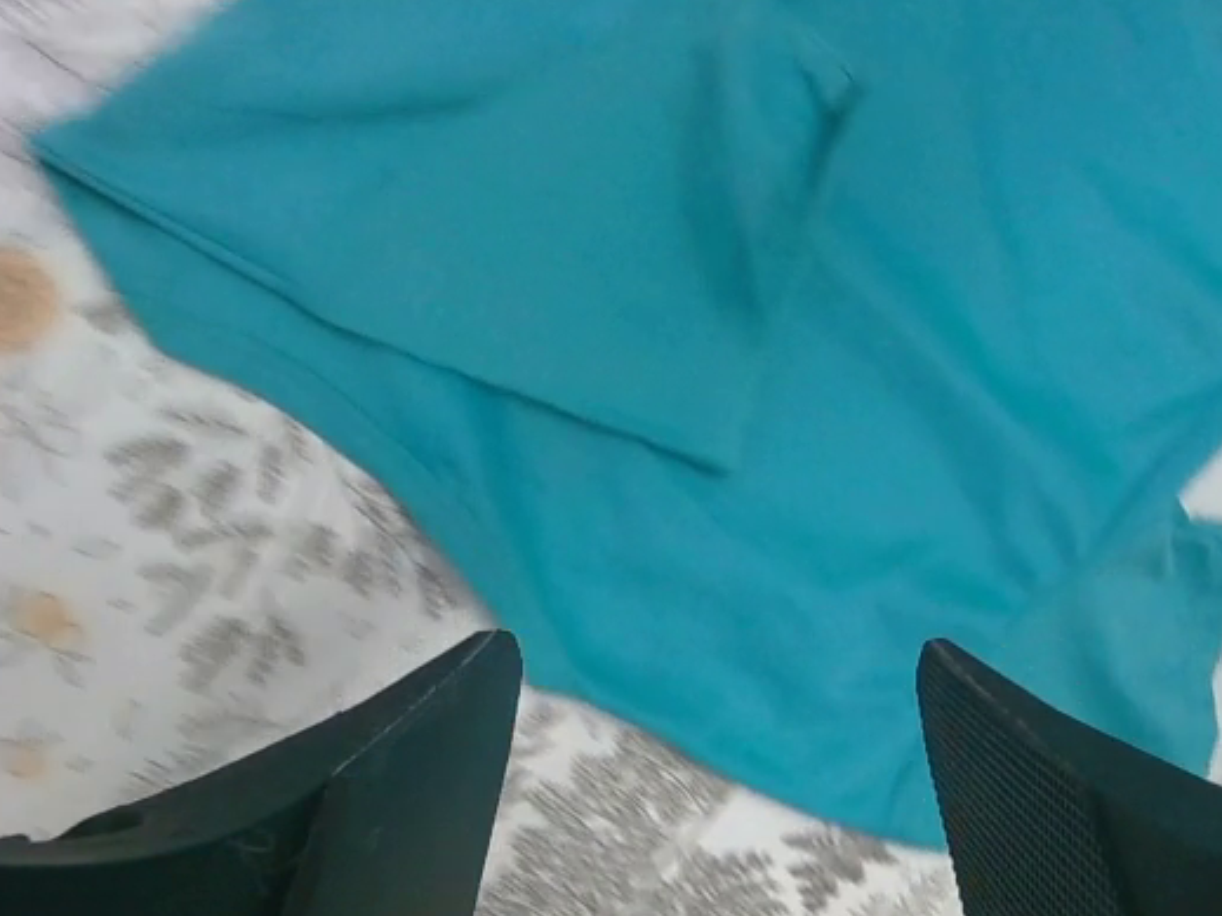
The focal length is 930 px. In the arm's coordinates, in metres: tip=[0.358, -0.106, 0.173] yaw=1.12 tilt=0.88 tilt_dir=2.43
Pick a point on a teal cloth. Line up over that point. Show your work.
Teal cloth: pixel (792, 323)
Where the gripper would land: (570, 580)
Gap right in the picture ≈ 0.074 m
Gap up in the picture ≈ 0.086 m
Picture right, in the arm's axes = (cos(yaw), sin(yaw)) = (cos(1.12), sin(1.12)) = (0.436, 0.900)
Picture up, in the arm's axes = (-sin(yaw), cos(yaw)) = (-0.900, 0.436)
Move = gap right × picture right + gap up × picture up = 0.074 × (0.436, 0.900) + 0.086 × (-0.900, 0.436) = (-0.045, 0.104) m
New position = tip + move = (0.358, -0.106) + (-0.045, 0.104) = (0.313, -0.002) m
Length of the move = √((-0.045)² + 0.104²) = 0.113 m
Lined up before moving (within 0.02 m)? 0.113 ≥ 0.02, so no
